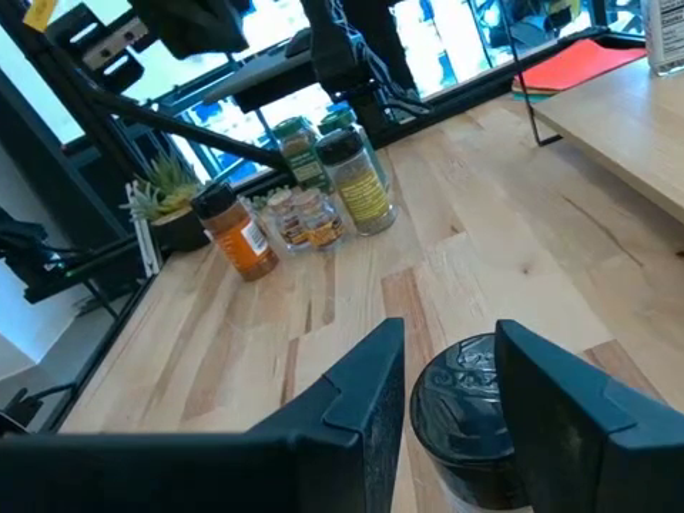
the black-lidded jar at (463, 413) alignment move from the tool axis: 0.3 cm right, 2.2 cm down
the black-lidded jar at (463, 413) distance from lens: 11.7 cm
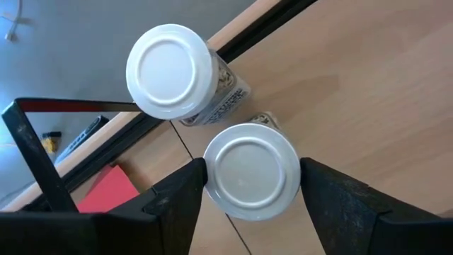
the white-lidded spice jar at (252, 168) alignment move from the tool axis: 0.1 cm right, 0.4 cm up
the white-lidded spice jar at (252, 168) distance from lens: 10.2 cm
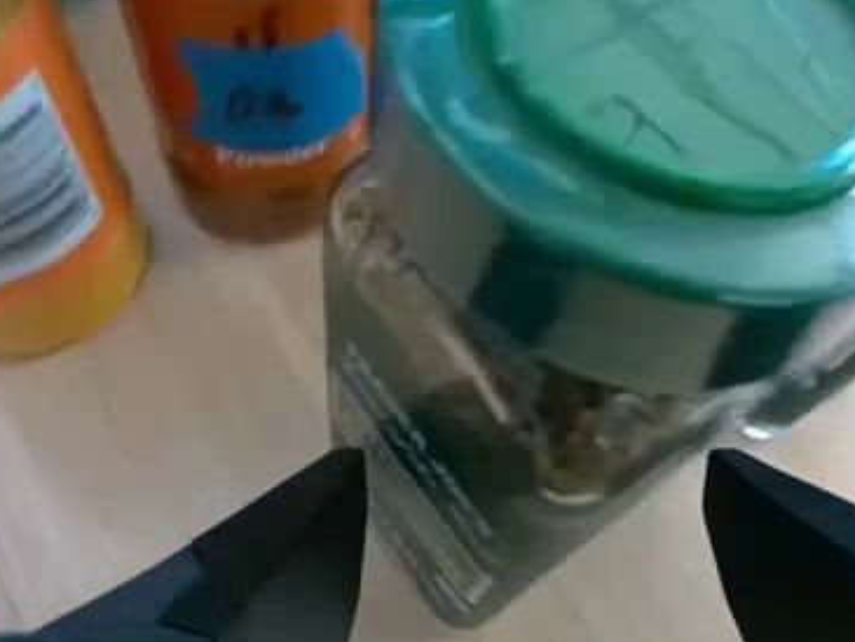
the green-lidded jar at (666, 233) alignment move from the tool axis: 0.3 cm right, 4.5 cm up
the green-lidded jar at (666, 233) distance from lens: 5.1 cm
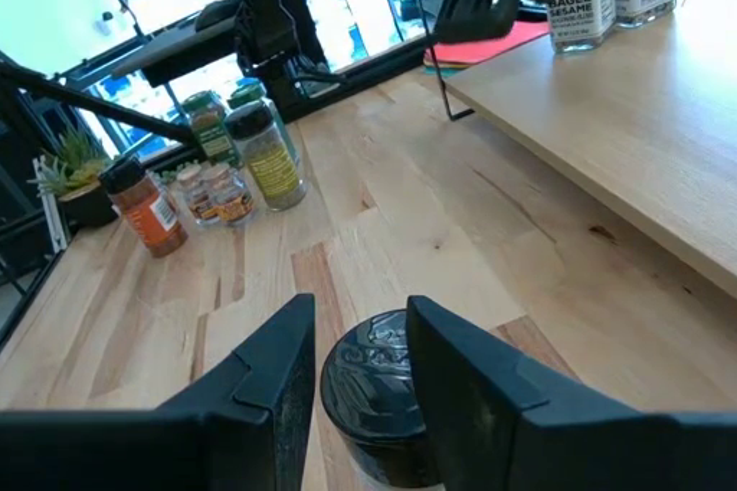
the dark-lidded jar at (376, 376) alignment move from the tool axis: 0.5 cm right, 2.4 cm down
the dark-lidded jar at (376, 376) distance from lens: 12.5 cm
